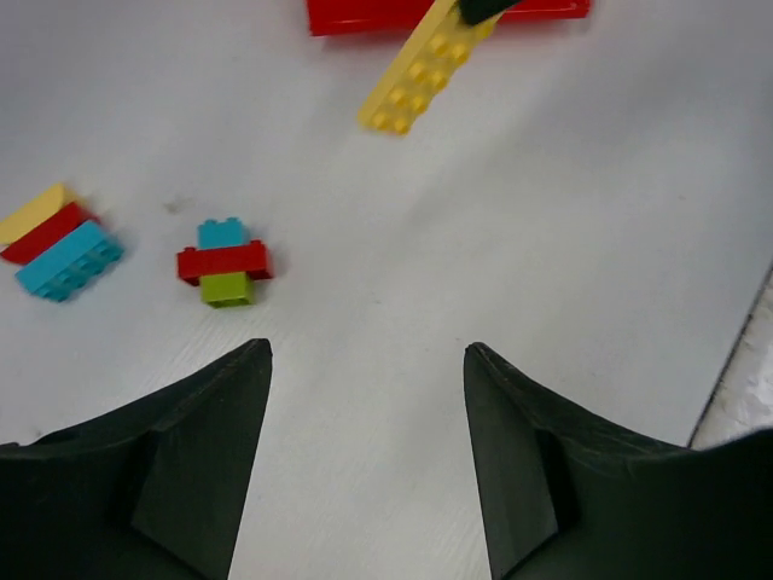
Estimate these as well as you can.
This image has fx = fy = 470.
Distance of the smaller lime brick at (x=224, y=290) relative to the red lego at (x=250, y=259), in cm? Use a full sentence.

The red lego at (x=250, y=259) and the smaller lime brick at (x=224, y=290) sit about 2.9 cm from each other.

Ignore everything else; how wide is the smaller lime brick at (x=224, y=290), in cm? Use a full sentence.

A gripper closing on the smaller lime brick at (x=224, y=290) needs an opening of about 2.3 cm.

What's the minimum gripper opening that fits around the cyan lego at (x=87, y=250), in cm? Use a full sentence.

The cyan lego at (x=87, y=250) is approximately 3.5 cm in width.

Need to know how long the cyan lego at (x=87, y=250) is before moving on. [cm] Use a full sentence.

In real life, the cyan lego at (x=87, y=250) is about 6.4 cm long.

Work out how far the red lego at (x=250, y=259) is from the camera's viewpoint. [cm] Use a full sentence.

The distance from the camera to the red lego at (x=250, y=259) is 33.6 cm.

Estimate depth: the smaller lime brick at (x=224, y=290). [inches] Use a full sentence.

The estimated depth of the smaller lime brick at (x=224, y=290) from the camera is 13.0 in.

